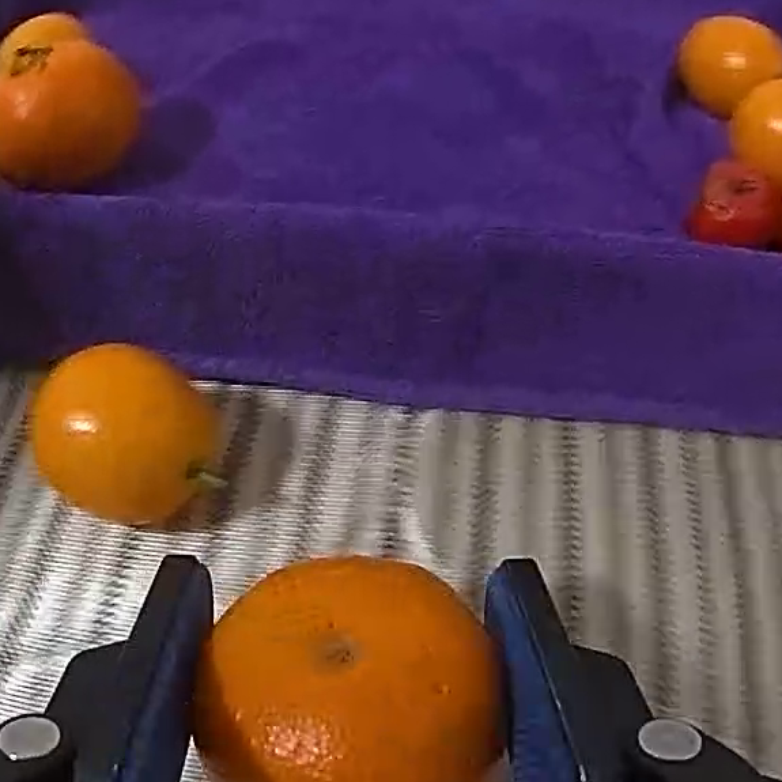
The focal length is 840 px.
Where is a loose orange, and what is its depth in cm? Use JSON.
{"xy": [120, 431], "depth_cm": 13.5}
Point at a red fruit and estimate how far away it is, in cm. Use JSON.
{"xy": [737, 203], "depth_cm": 16.3}
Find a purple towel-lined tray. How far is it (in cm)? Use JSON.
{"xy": [371, 287], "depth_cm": 14.8}
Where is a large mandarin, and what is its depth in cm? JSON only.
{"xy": [348, 707], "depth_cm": 9.1}
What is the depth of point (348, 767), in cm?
8.8
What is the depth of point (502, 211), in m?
0.194
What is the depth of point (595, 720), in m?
0.081
